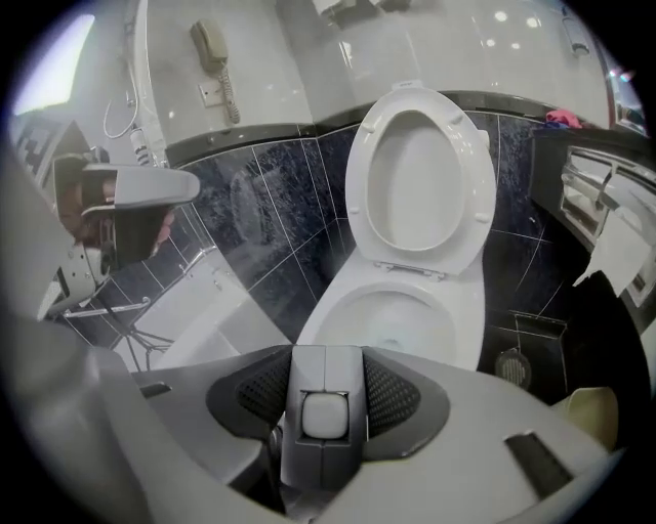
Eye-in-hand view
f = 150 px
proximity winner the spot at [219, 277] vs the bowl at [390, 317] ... The bowl at [390, 317].
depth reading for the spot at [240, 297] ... 472mm.
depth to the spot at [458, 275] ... 342mm.
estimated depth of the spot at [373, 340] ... 430mm.
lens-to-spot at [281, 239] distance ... 547mm.
